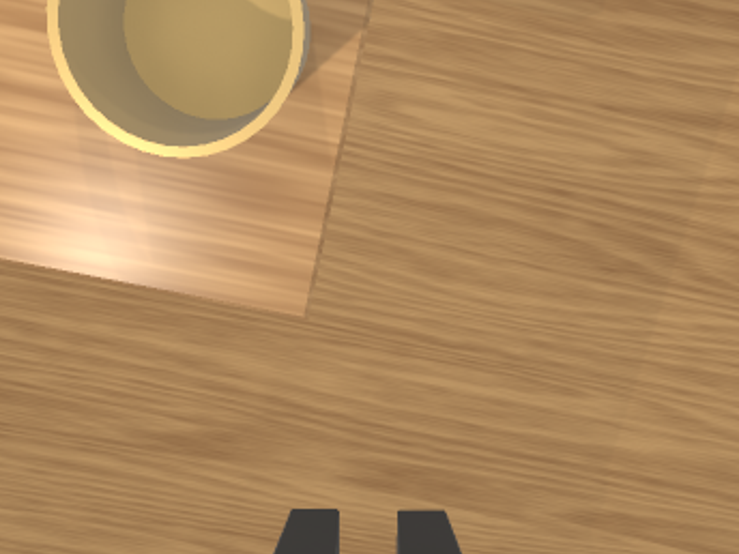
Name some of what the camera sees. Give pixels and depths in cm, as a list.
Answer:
- mug (166,13): 31.9 cm

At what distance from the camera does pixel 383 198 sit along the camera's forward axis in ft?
3.659

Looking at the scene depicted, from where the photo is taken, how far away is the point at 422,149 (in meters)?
1.101

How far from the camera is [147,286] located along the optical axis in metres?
0.348

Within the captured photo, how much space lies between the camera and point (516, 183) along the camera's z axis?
43.98 inches

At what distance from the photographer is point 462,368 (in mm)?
1178

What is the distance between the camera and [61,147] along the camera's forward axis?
13.11 inches

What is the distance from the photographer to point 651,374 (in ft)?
3.909
